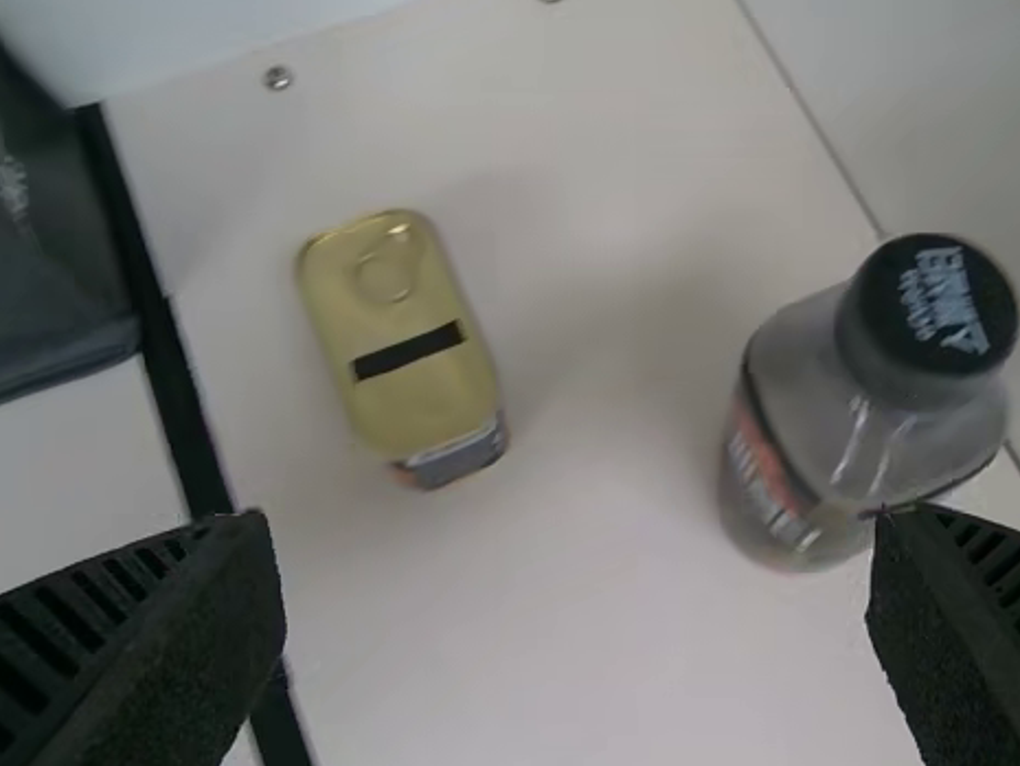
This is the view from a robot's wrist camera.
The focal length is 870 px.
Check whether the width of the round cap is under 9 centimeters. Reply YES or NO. YES
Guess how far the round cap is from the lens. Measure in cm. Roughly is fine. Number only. 19
